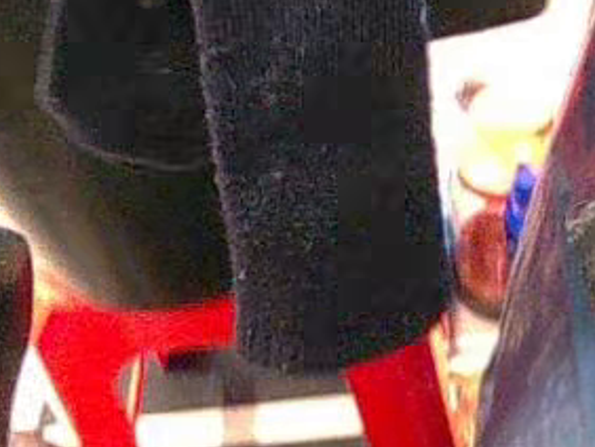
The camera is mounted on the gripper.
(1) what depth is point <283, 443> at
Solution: about 0.861 m
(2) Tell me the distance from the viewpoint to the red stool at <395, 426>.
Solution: about 0.590 m
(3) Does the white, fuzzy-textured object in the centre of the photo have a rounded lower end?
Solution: It is black or very dark, not white, though its lower end is rounded.
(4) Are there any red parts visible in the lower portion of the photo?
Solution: Yes, red parts are visible in the lower portion of the photo.
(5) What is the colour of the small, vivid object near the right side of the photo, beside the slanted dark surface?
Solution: The small, vivid object is blue.
